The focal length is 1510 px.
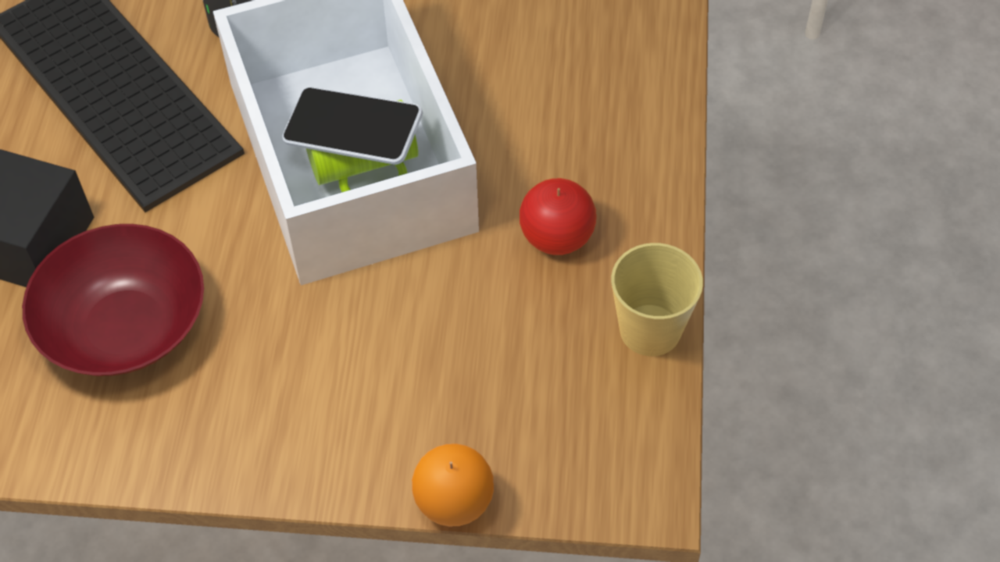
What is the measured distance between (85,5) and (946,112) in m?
1.65

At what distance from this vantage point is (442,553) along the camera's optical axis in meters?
2.32

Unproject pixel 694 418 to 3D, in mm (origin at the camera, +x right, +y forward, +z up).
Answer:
(194, 1501, -137)

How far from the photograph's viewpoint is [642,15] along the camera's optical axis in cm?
180.5

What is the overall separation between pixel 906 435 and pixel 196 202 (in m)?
1.29

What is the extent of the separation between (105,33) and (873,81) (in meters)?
1.58

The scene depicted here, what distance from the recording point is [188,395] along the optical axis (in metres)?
1.52

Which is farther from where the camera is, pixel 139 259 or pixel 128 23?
pixel 128 23

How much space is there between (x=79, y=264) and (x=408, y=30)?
429mm

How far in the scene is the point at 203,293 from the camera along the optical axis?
1529 mm

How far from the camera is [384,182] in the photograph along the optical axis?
1.52 m

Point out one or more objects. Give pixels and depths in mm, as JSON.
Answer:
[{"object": "keyboard", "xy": [119, 95], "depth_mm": 1722}, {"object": "phone", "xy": [353, 125], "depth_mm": 1575}]

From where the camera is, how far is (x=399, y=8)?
165.2 centimetres

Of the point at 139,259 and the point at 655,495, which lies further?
the point at 139,259

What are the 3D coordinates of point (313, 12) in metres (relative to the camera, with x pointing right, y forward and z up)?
(-0.209, 1.691, 0.301)

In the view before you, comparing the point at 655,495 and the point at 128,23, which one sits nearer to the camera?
the point at 655,495

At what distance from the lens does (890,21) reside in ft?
9.57

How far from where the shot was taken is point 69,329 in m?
1.56
